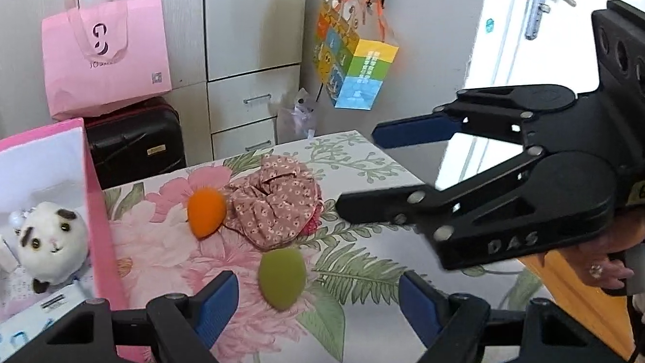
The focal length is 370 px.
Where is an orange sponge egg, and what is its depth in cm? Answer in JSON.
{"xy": [206, 207], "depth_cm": 34.4}
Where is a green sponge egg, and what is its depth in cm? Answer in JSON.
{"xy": [282, 267], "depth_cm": 29.5}
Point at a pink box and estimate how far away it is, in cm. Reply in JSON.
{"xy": [9, 175], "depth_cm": 28.3}
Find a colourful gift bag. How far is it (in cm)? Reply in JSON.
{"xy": [352, 65], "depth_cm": 79.6}
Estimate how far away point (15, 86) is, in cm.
67.2
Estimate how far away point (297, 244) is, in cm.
35.9
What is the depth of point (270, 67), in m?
1.149
